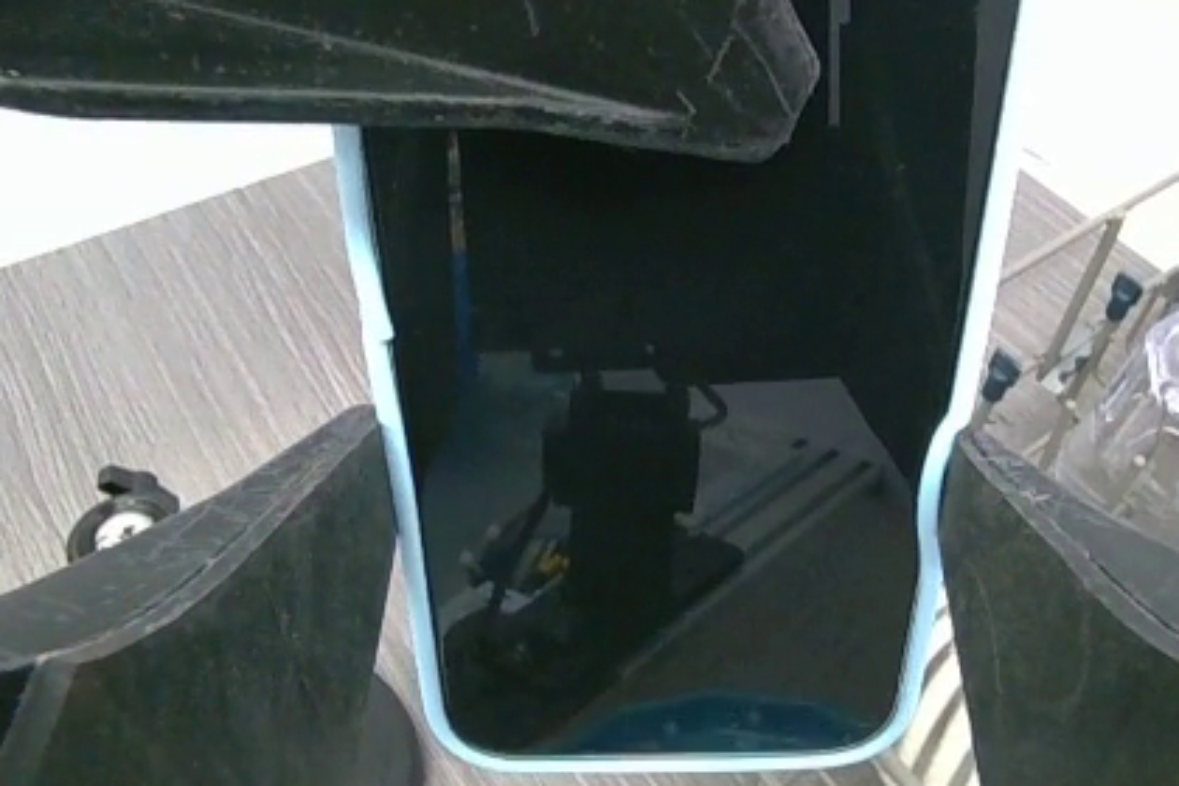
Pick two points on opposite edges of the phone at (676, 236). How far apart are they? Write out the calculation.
Physical size ≈ 7.4 cm
Endpoints: (342, 205), (996, 267)
Apparent size = √((996 − 342)² + (267 − 205)²) = 657 px
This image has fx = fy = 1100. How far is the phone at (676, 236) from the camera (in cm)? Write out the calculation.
Depth = focal length × physical size / apparent size = 1100 × 7.4 / 657 = 12.4 cm
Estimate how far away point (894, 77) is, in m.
0.118
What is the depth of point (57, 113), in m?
0.082
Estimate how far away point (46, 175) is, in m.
0.625
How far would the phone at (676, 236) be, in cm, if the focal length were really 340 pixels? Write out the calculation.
Depth = focal length × physical size / apparent size = 340 × 7.4 / 657 = 3.8 cm
